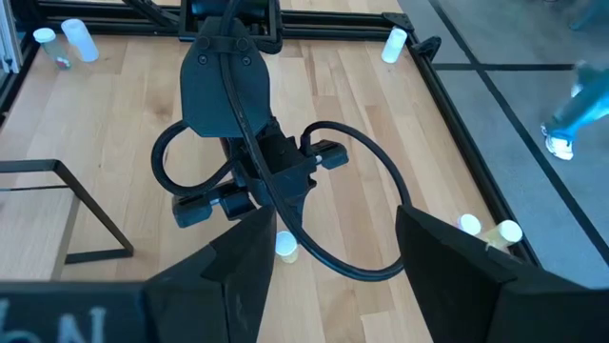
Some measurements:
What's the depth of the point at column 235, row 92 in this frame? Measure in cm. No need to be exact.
20 cm.

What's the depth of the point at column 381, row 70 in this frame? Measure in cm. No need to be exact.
63 cm.

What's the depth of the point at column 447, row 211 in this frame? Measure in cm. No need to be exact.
46 cm.

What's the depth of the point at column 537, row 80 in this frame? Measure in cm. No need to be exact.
217 cm.

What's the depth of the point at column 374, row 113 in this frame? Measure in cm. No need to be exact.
56 cm.

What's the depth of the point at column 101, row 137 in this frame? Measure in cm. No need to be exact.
46 cm.

